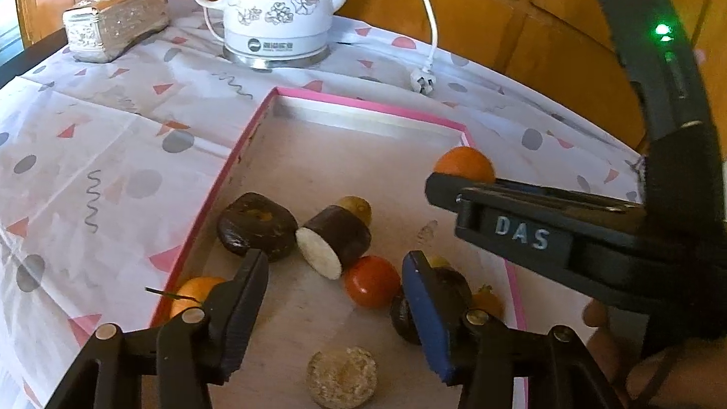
Which of the dark brown fruit at (254, 222) or the silver tissue box at (125, 13) is the shorter distance from the camera?
=> The dark brown fruit.
